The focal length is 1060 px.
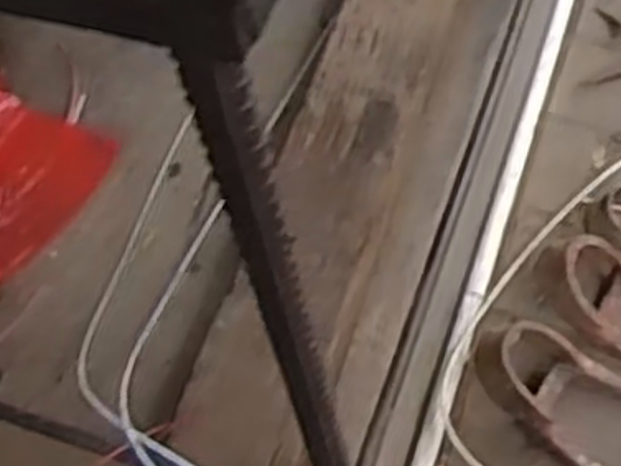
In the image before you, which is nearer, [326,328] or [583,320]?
[326,328]

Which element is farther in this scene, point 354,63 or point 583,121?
point 583,121

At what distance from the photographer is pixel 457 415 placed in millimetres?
1020

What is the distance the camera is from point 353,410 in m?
0.848

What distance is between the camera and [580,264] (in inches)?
41.24

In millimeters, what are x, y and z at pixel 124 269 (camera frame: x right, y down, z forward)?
(-161, 31, 928)

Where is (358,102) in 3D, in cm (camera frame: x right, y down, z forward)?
(4.1, -11.2, 90.5)

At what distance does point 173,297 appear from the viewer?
87.5cm

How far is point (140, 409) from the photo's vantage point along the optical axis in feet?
2.760

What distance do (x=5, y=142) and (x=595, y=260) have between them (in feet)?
1.917

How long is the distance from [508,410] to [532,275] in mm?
146

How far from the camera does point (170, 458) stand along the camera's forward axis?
748 millimetres

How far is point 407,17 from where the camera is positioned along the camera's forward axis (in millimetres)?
949

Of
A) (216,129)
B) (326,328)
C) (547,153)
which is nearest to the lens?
(216,129)

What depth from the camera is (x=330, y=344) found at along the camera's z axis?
802mm

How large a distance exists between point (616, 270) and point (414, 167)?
0.911ft

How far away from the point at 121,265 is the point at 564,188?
19.66 inches

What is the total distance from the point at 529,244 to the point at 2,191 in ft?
1.741

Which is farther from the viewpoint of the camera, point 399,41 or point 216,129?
point 399,41

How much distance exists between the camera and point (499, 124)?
1.164 metres

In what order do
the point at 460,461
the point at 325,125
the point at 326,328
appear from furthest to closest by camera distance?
1. the point at 460,461
2. the point at 325,125
3. the point at 326,328

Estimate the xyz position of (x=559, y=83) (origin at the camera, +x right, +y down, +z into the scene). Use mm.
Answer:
(290, -174, 1211)
